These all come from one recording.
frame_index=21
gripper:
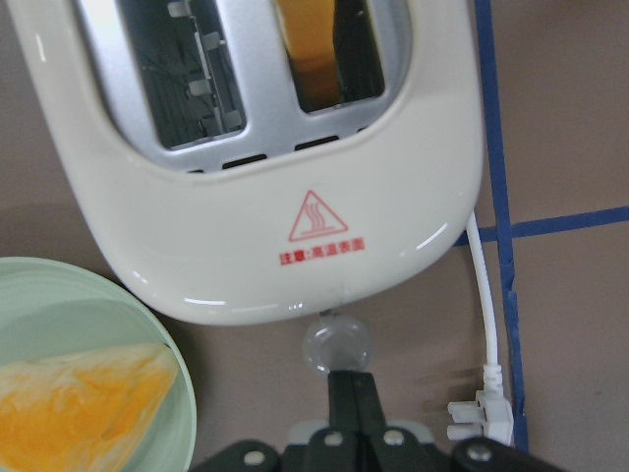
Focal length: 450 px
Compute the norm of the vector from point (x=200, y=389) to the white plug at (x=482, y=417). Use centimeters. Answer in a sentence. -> The vector from point (x=200, y=389) to the white plug at (x=482, y=417) has a length of 18.7 cm.
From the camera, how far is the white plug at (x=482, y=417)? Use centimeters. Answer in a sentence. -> As far as I can tell, the white plug at (x=482, y=417) is 29.9 cm from the camera.
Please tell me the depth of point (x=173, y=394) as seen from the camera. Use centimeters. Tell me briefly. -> Point (x=173, y=394) sits 28.7 cm from the camera.
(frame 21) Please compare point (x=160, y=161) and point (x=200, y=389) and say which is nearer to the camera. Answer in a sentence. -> Of point (x=160, y=161) and point (x=200, y=389), the one in front from the camera's view is point (x=160, y=161).
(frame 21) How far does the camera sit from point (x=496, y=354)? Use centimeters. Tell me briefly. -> Point (x=496, y=354) appears at a camera distance of 30.1 cm.
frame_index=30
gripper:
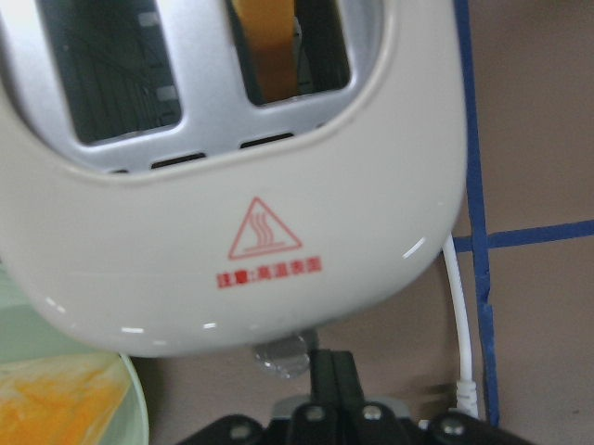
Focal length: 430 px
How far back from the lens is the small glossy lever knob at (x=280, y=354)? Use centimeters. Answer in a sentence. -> As far as I can tell, the small glossy lever knob at (x=280, y=354) is 14.9 cm from the camera.
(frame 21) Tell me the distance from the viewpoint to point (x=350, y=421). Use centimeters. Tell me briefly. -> The picture puts point (x=350, y=421) at a depth of 12.4 cm.
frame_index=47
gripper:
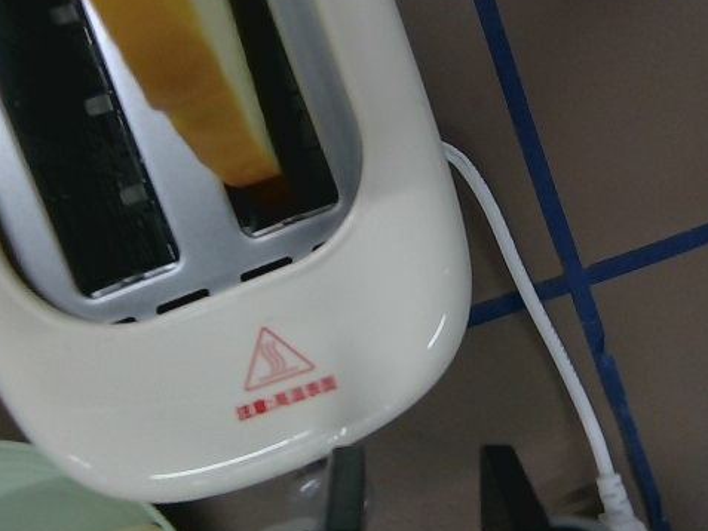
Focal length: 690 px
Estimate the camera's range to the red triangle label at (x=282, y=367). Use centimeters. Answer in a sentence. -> The red triangle label at (x=282, y=367) has a depth from the camera of 19.2 cm.
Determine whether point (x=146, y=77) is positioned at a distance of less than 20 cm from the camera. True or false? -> True
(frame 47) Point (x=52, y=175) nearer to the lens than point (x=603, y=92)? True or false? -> True
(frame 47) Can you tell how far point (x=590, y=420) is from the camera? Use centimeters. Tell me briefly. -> Point (x=590, y=420) has a depth from the camera of 34.7 cm.
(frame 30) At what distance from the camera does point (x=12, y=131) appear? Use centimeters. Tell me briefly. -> In camera coordinates, point (x=12, y=131) has a depth of 9.8 cm.
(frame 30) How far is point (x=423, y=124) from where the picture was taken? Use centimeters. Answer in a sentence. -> Seen from the camera, point (x=423, y=124) lies at a depth of 10.3 cm.
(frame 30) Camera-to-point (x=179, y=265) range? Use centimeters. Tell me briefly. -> The range from the camera to point (x=179, y=265) is 10.3 cm.
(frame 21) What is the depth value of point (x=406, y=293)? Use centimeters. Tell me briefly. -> Along the camera's viewing axis, point (x=406, y=293) is 30.0 cm out.
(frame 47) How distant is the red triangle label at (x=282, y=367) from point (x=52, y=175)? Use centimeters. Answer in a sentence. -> The vector from point (x=52, y=175) to the red triangle label at (x=282, y=367) has a length of 8.6 cm.
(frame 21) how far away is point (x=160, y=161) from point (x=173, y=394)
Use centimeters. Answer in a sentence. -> A straight line from point (x=173, y=394) to point (x=160, y=161) would be 20.3 cm long.
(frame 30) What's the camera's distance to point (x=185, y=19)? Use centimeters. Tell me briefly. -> Point (x=185, y=19) appears at a camera distance of 10.1 cm.
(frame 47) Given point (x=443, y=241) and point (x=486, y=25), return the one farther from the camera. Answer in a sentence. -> Of point (x=443, y=241) and point (x=486, y=25), the camera is farther from point (x=486, y=25).
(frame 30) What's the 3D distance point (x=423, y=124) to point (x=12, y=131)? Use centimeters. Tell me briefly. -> distance from point (x=423, y=124) to point (x=12, y=131) is roughly 9.6 cm
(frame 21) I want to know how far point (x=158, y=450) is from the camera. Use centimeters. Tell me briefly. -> The depth of point (x=158, y=450) is 29.5 cm.
